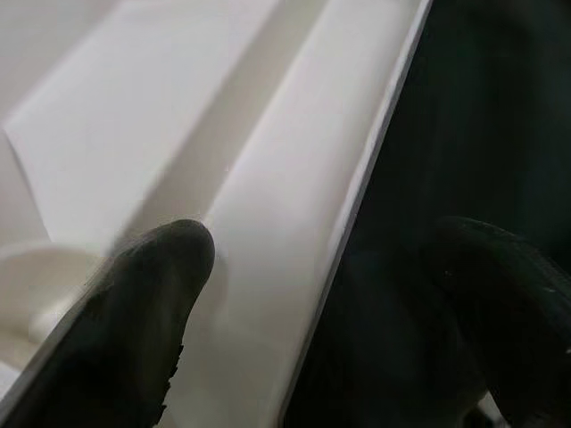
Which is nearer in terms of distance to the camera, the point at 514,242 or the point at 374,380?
the point at 514,242

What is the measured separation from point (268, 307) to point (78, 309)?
0.192ft

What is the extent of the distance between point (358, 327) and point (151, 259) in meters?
0.068

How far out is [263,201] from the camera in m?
0.139

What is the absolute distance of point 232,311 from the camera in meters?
0.109

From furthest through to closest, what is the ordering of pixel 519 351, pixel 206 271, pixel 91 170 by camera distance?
pixel 91 170
pixel 206 271
pixel 519 351

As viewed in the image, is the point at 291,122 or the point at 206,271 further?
the point at 291,122

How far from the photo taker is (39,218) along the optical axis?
0.127 meters

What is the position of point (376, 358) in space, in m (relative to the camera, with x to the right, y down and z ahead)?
(0.026, 0.043, 0.105)

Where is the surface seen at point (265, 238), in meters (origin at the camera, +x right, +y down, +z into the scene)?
(-0.008, 0.009, 0.129)

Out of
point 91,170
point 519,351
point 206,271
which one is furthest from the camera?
point 91,170

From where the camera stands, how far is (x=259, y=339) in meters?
0.103

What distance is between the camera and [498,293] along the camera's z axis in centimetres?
7.1

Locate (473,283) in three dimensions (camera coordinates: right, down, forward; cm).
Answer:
(4.0, 1.6, 7.8)

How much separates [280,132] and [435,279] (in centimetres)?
8.9

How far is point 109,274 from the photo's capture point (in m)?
0.067

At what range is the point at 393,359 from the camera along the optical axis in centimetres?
10.5

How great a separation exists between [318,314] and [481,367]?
1.88 inches

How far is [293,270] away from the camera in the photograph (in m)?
0.120

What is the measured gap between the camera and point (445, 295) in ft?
0.300

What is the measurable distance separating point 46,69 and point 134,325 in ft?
0.533

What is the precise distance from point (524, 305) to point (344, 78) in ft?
0.466

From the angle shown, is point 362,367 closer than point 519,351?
No
